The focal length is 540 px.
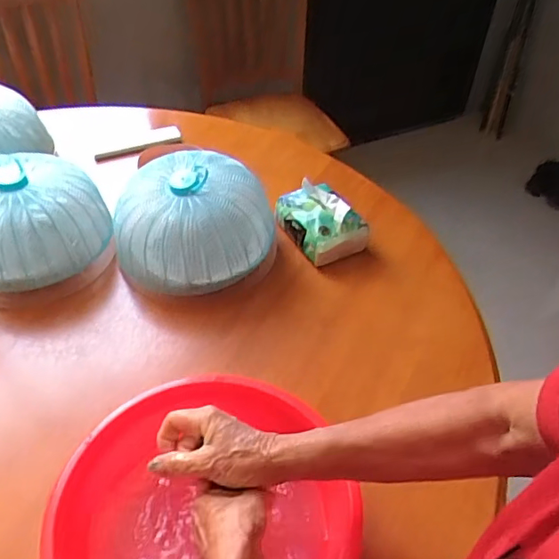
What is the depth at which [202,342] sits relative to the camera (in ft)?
2.411

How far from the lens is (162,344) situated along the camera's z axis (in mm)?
732

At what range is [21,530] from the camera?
22.72 inches

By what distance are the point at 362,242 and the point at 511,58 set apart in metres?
1.740

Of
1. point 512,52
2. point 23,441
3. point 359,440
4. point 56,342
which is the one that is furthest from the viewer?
point 512,52

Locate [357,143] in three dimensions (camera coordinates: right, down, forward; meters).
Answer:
(0.351, -0.612, 2.428)

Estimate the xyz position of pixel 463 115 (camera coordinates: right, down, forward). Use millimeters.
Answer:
(889, -794, 2604)

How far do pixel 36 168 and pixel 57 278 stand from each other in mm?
179

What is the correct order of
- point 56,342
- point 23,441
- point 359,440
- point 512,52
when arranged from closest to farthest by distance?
point 359,440 → point 23,441 → point 56,342 → point 512,52

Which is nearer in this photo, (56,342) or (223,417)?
(223,417)

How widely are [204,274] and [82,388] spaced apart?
0.221 meters

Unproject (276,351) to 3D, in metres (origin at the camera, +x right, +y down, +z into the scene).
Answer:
(-0.004, 0.098, 0.733)

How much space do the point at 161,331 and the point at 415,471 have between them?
1.372 feet

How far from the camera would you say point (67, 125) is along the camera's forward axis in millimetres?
1152

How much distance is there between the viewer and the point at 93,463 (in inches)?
20.68

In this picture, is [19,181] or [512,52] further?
[512,52]

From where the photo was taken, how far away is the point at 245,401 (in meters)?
0.582

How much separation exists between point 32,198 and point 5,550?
0.440m

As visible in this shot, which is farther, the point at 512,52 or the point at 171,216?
the point at 512,52

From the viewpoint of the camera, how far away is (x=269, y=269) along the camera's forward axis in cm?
80.2

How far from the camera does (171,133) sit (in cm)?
110.2

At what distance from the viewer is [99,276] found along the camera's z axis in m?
0.819

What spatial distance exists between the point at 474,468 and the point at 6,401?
54.8cm
